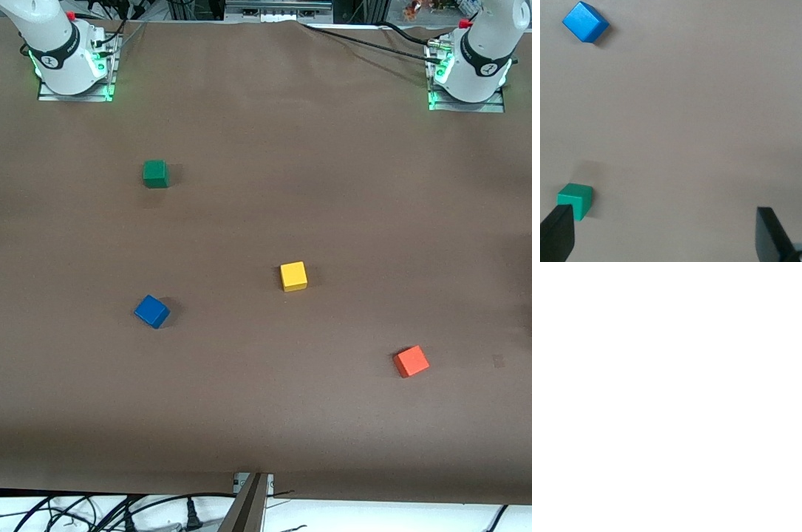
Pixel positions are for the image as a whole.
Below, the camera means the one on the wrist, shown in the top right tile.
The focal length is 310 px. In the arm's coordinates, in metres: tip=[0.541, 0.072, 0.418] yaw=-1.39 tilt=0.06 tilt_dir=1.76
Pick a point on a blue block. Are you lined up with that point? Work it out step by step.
Blue block: at (585, 23)
Spot straight below the gripper: (694, 106)
Gap right in the picture ≈ -0.178 m
Gap up in the picture ≈ 0.150 m
Picture right, in the arm's axes = (cos(yaw), sin(yaw)) = (cos(-1.39), sin(-1.39)) = (0.180, -0.984)
Picture up, in the arm's axes = (-sin(yaw), cos(yaw)) = (0.984, 0.180)
Move = gap right × picture right + gap up × picture up = -0.178 × (0.180, -0.984) + 0.150 × (0.984, 0.180) = (0.116, 0.202) m
Goal = tip + move = (0.541, 0.072) + (0.116, 0.202) = (0.657, 0.274) m
Distance to move = √(0.116² + 0.202²) = 0.233 m
Lined up (within 0.02 m)? 0.233 ≥ 0.02, so no
